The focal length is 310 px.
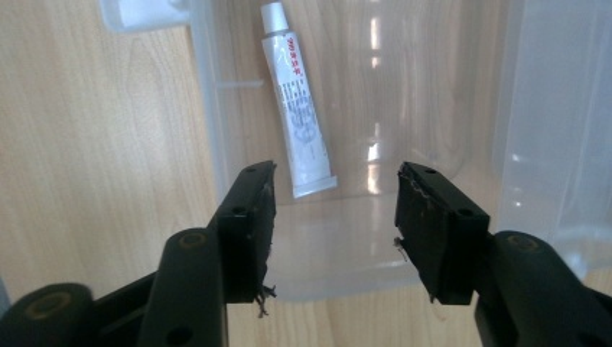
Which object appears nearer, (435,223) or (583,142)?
(435,223)

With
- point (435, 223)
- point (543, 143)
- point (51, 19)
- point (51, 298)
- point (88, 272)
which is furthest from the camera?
point (543, 143)

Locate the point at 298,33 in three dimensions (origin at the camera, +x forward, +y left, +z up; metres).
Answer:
(0.210, 0.005, 0.093)

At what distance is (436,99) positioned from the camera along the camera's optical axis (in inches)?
9.35

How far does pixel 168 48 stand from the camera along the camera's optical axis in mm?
201

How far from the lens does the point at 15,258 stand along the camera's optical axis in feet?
0.732

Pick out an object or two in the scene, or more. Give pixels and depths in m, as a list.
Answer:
- white tube (299, 101): 0.211 m

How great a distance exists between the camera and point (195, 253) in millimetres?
66

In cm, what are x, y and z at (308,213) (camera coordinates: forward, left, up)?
(24.9, -0.2, -3.2)

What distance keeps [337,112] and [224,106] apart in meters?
0.080

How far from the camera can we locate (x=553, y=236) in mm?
294

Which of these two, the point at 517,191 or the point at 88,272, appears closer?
the point at 88,272

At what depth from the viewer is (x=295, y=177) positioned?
22.9cm

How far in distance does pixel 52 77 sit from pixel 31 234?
112 millimetres

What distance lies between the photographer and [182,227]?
236 millimetres

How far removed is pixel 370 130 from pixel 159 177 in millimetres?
157

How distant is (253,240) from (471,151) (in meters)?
0.234

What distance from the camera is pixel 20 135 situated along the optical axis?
0.202 meters
